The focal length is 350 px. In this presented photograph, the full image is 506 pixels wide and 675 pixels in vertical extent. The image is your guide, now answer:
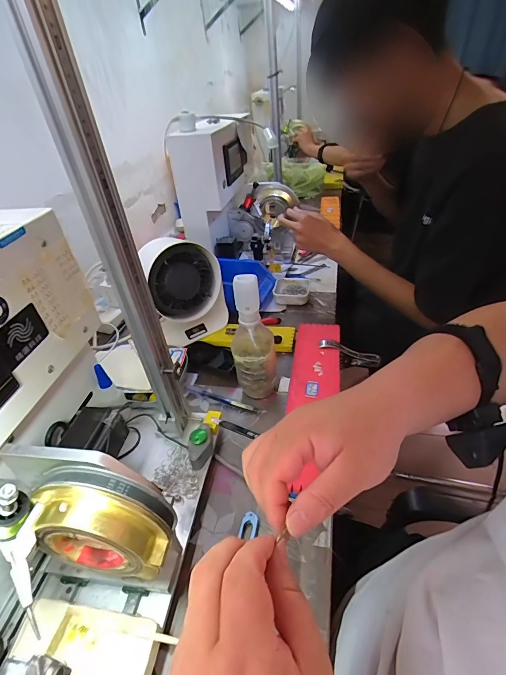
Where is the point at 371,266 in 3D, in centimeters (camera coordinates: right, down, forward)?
(23.2, -13.9, 69.2)

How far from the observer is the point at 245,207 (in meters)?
0.875

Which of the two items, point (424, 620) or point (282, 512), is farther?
point (424, 620)

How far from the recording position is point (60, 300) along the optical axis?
38.6cm

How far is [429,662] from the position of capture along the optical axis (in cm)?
24.3

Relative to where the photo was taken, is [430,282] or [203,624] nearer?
[203,624]

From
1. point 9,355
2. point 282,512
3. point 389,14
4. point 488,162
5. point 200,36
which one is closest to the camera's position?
point 282,512

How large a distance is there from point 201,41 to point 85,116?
1.487m

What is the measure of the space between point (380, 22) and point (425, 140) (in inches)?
8.27

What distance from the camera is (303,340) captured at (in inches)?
26.12

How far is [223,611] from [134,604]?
0.871ft

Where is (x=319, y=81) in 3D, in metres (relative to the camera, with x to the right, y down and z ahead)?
(0.181, -0.700, 0.962)

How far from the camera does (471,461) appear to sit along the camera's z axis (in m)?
0.295

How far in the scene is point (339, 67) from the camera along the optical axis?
84.0cm

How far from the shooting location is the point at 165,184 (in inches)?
46.92

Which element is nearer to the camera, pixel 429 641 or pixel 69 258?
pixel 429 641

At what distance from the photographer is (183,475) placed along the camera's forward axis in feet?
1.541

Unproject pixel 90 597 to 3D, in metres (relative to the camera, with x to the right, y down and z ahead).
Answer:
(-0.171, 0.274, 0.371)

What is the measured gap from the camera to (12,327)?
0.327m

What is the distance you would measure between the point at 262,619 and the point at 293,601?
1.26 inches

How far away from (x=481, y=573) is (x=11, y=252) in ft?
1.578

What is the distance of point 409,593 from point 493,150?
791mm

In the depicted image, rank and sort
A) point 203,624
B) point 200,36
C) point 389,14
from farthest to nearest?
1. point 200,36
2. point 389,14
3. point 203,624
